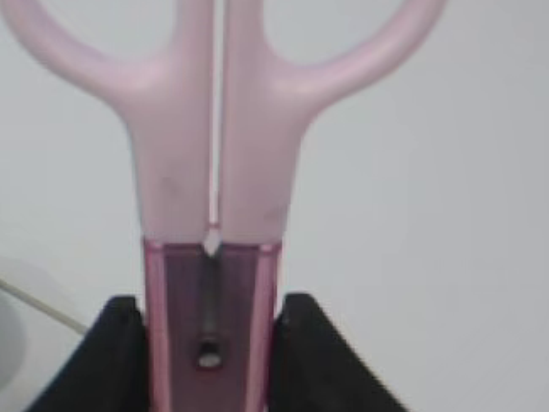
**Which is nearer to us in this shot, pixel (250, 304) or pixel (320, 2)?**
Pixel (250, 304).

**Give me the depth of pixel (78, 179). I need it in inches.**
17.2 in.

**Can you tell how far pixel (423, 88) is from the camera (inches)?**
21.8 in.

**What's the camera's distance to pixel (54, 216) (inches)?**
16.2 in.

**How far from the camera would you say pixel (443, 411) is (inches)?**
13.5 in.

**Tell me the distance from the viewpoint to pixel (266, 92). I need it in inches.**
3.8 in.

